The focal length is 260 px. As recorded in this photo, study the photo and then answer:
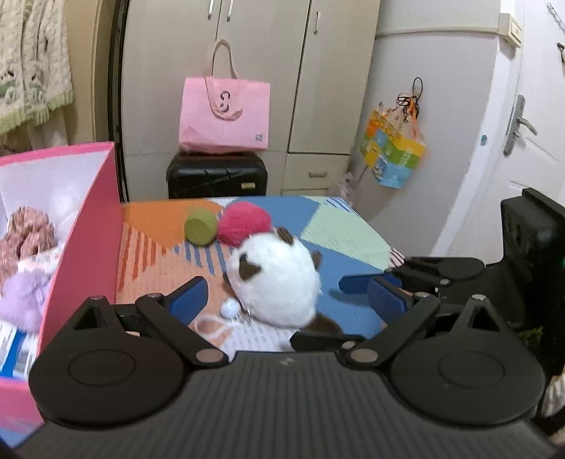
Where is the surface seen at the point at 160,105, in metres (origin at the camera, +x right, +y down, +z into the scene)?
(-0.464, -0.419, 0.840)

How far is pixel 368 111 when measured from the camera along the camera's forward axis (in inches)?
44.18

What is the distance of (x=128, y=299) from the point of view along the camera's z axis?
8.24 inches

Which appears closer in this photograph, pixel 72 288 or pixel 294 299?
pixel 72 288

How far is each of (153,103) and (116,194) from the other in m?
0.740

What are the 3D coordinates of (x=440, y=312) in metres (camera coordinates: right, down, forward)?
(0.058, 0.035, 0.081)

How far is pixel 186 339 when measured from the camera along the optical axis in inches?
2.66

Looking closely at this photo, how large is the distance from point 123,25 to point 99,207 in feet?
3.811

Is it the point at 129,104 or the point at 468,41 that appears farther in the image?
the point at 129,104

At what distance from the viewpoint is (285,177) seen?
121.0cm

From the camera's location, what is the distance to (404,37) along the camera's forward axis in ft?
2.714

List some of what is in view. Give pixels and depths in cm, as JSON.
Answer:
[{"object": "patchwork worktop", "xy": [338, 226], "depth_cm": 38.5}]

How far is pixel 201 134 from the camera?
2.721 feet

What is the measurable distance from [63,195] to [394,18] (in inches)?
51.32

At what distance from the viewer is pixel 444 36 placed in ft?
2.063

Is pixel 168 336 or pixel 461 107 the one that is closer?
pixel 168 336

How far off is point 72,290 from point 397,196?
1.036m

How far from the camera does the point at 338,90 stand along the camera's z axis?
3.468ft
